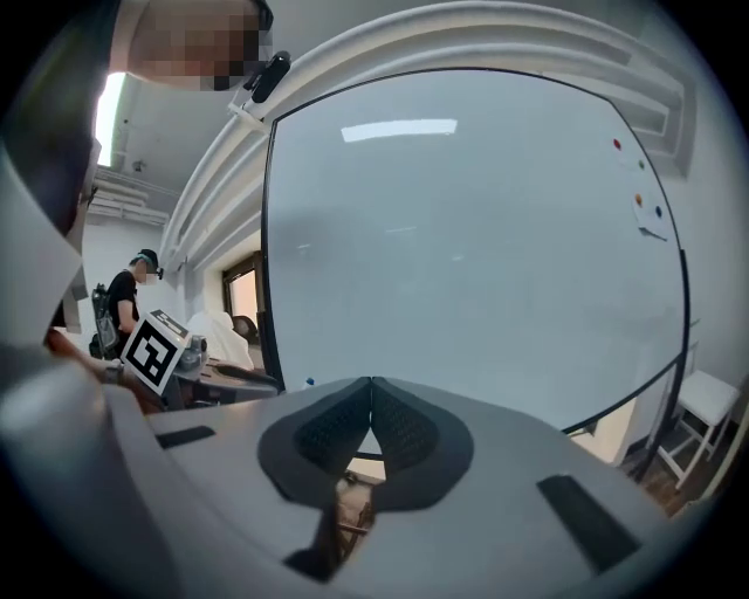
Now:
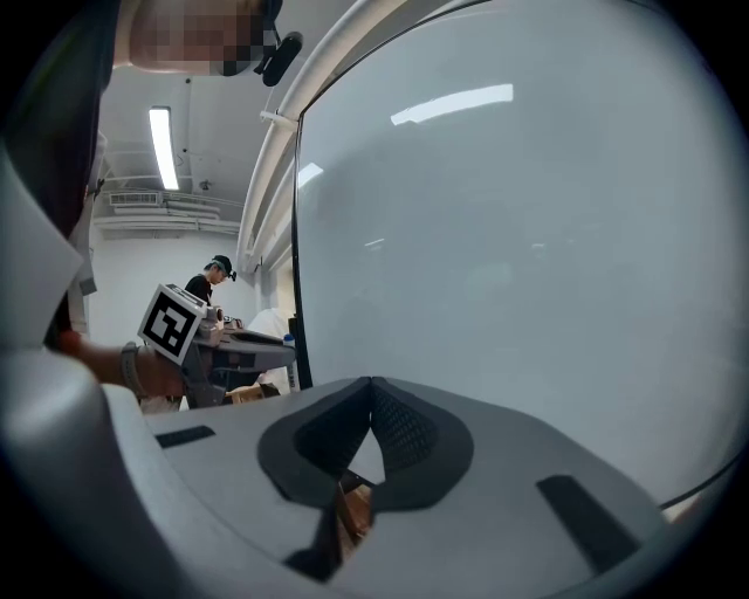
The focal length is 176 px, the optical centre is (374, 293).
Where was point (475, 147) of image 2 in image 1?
[414, 198]
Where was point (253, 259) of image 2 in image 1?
[178, 256]
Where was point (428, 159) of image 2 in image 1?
[384, 199]
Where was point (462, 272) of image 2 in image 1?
[400, 272]
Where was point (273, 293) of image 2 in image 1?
[198, 295]
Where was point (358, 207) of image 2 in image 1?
[329, 223]
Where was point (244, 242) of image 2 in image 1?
[171, 237]
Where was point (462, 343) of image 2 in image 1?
[401, 314]
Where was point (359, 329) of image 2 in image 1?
[328, 313]
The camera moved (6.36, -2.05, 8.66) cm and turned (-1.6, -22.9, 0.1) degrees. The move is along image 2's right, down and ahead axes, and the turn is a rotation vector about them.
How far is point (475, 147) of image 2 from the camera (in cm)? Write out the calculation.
In image 1: (414, 198)
Lens distortion: too large to triangulate
Estimated depth: about 13.2 cm
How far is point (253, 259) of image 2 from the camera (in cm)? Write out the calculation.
In image 1: (178, 256)
Lens distortion: too large to triangulate
Estimated depth: about 228.9 cm
